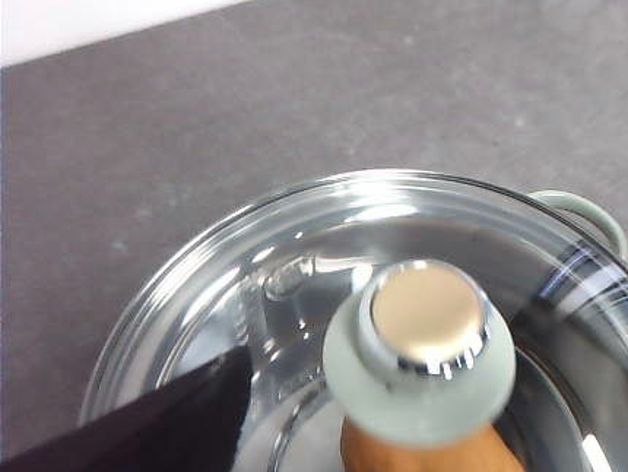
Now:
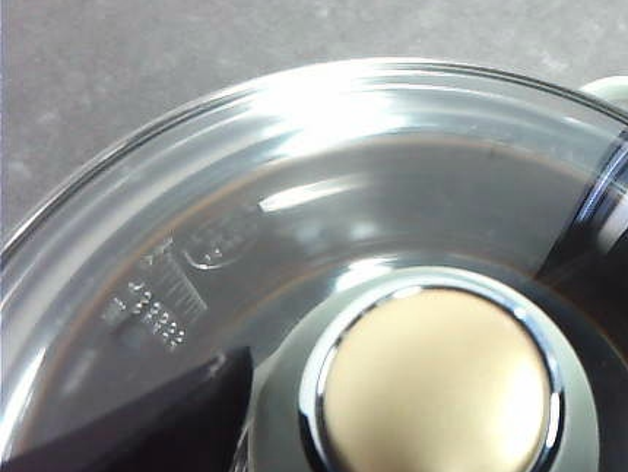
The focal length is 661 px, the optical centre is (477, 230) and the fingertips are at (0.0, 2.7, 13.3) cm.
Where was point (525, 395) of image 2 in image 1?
[469, 313]
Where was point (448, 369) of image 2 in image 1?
[433, 301]
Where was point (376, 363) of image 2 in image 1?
[398, 296]
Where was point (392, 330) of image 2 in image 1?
[407, 284]
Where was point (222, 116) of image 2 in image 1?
[300, 198]
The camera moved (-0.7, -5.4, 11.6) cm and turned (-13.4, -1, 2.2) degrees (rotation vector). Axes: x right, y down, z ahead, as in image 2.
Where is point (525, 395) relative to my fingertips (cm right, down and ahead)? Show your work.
Match in image 1: (469, 313)
Lens distortion: small
Without the rotation = (469, 313) rotated by (13.4, 1, -2.2) degrees = (481, 158)
Parallax in y = 158 - 395 = -237 px
Pixels from centre = 158 - 230 = -72 px
Depth = (focal length * move down - pixels from centre * move ahead) / parallax = (661 * (-5.4) - (-72) * 11.6) / (-237) = (-3569.4 - (-835.2)) / (-237) = -2734.2 / (-237) = 11.5 cm
Right of the camera = (x - centre x) * depth / focal length = (525 - 477) * 11.5 / 661 = 0.8 cm
Down from the camera = (y - centre y) * depth / focal length = (395 - 230) * 11.5 / 661 = 2.9 cm
From the fingertips = (right, down, depth) - fingertips = (0.8, 2.9, 11.5) - (0.0, 2.7, 13.3) = (0.8, 0.2, -1.8) cm
Between the fingers? yes
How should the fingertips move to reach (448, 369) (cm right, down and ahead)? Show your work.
Match in image 1: (433, 301)
Lens distortion: small
Without the rotation = (433, 301) rotated by (13.4, 1, -2.2) degrees = (444, 147)
Parallax in y = 147 - 369 = -222 px
Pixels from centre = 147 - 230 = -83 px
Depth = (focal length * move down - pixels from centre * move ahead) / parallax = (661 * (-5.4) - (-83) * 11.6) / (-222) = (-3569.4 - (-962.8)) / (-222) = -2606.6 / (-222) = 11.7 cm
Right of the camera = (x - centre x) * depth / focal length = (448 - 477) * 11.7 / 661 = -0.5 cm
Down from the camera = (y - centre y) * depth / focal length = (369 - 230) * 11.7 / 661 = 2.5 cm
From the fingertips = (right, down, depth) - fingertips = (-0.5, 2.5, 11.7) - (0.0, 2.7, 13.3) = (-0.5, -0.2, -1.6) cm
Between the fingers? yes
